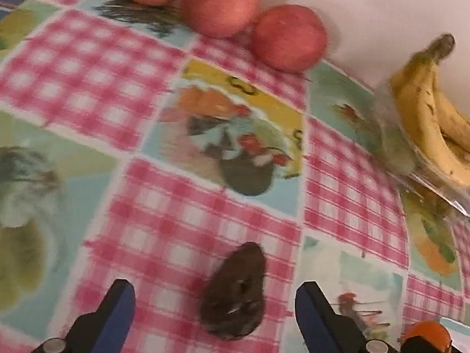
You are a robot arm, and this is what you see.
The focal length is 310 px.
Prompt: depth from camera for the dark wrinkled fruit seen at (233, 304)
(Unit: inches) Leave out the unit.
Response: 5.6

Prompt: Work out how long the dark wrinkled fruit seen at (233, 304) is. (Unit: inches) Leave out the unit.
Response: 1.8

